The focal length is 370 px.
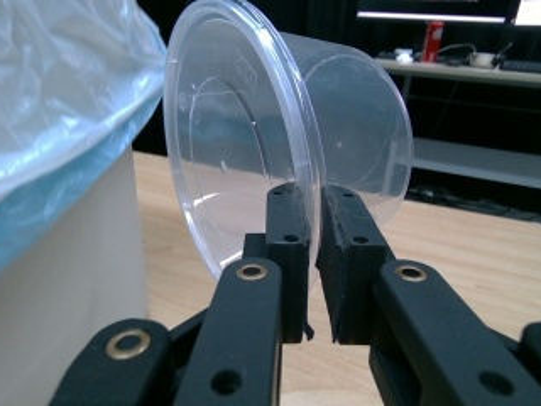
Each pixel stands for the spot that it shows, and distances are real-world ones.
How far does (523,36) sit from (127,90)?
183.1cm

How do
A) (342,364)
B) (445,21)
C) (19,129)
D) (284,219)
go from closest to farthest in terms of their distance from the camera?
(284,219), (19,129), (342,364), (445,21)

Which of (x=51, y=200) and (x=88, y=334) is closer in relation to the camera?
(x=51, y=200)

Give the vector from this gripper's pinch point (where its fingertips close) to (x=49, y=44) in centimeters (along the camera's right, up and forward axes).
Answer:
(-10.1, 7.1, 3.8)

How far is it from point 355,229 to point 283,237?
16 mm

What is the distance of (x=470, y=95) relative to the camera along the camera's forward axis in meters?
1.607

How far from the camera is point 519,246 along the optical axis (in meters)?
0.413

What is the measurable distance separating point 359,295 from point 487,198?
2.145 m

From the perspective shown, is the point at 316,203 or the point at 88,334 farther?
the point at 88,334

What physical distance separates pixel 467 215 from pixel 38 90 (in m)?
0.485

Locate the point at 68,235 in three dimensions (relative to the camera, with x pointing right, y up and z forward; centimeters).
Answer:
(-10.4, -1.7, 19.2)

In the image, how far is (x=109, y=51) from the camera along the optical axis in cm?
18.3

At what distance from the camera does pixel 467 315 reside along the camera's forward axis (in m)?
0.060

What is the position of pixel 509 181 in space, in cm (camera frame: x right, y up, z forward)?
(109.2, 9.7, 163.8)

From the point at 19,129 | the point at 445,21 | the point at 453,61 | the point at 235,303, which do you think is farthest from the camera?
the point at 445,21

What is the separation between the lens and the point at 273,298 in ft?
0.213

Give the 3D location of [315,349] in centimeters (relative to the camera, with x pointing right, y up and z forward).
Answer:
(3.4, -11.0, 27.5)

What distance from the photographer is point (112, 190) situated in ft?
0.726

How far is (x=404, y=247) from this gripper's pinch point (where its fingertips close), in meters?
0.326

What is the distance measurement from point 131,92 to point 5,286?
0.368ft

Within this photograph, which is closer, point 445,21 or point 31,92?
point 31,92

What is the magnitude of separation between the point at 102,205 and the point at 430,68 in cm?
134.0

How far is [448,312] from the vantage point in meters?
0.060

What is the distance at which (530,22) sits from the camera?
55.03 inches

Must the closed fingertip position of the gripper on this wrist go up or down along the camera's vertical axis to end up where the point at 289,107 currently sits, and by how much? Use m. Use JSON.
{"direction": "up", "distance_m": 0.031}

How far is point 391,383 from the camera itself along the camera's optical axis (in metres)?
0.067

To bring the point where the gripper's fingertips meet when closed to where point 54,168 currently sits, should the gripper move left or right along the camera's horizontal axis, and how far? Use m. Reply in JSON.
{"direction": "left", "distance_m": 0.099}
